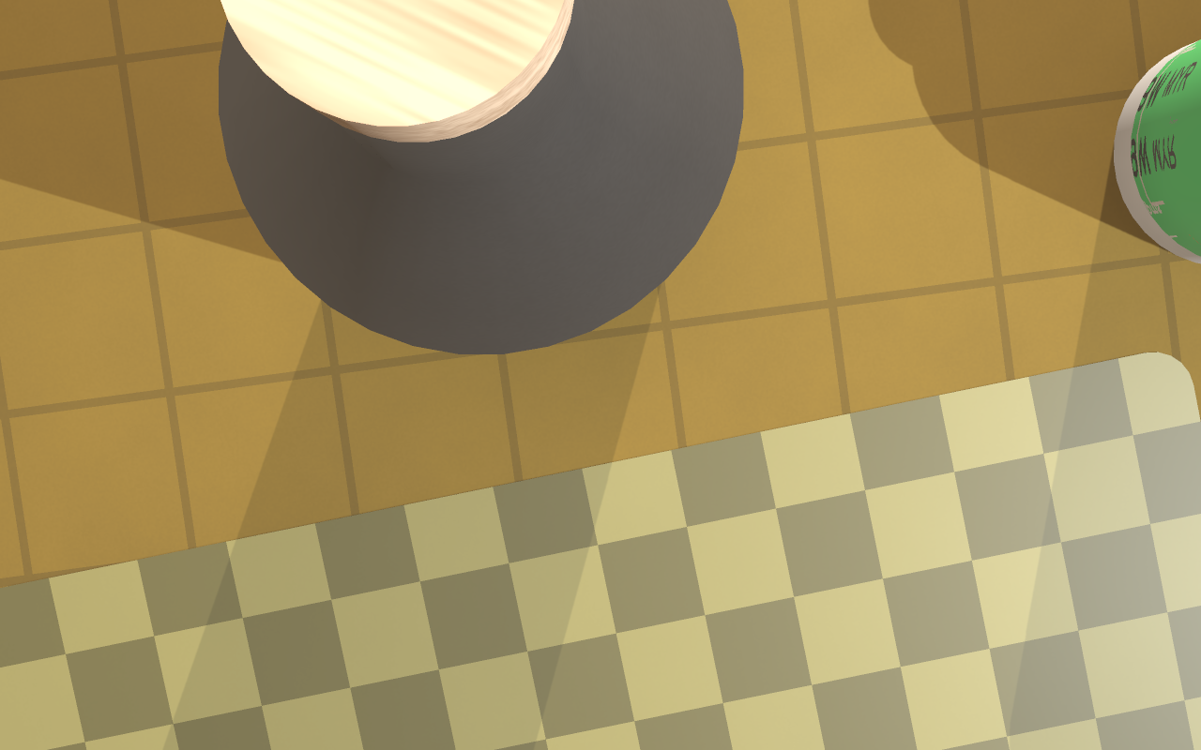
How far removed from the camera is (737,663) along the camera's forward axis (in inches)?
18.14

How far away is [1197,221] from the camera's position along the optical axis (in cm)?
41.3

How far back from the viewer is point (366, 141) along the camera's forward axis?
193mm

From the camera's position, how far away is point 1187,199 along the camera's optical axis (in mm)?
409

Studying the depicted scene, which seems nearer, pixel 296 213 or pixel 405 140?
pixel 405 140

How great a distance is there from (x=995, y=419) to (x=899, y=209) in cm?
5.7

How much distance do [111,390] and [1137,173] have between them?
251 millimetres

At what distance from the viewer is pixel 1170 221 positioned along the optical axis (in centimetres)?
43.1

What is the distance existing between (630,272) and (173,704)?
24.7 centimetres

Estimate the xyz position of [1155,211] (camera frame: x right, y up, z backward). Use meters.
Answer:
(0.129, 0.038, -0.436)

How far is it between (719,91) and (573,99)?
5.1cm

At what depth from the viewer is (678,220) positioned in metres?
0.261

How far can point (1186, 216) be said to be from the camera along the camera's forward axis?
41.7 cm

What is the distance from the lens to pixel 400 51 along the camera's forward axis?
0.155m

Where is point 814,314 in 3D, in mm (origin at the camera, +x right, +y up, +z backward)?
(52, 15, -457)

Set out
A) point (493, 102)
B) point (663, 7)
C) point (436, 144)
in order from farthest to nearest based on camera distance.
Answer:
point (663, 7), point (436, 144), point (493, 102)

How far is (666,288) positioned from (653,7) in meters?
0.219

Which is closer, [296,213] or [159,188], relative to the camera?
[296,213]

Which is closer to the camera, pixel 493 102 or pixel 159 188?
pixel 493 102

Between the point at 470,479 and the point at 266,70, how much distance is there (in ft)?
1.010

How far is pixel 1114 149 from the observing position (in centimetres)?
45.5

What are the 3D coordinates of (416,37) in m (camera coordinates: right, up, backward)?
(-0.015, 0.028, -0.155)

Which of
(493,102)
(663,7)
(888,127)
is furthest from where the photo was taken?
(888,127)
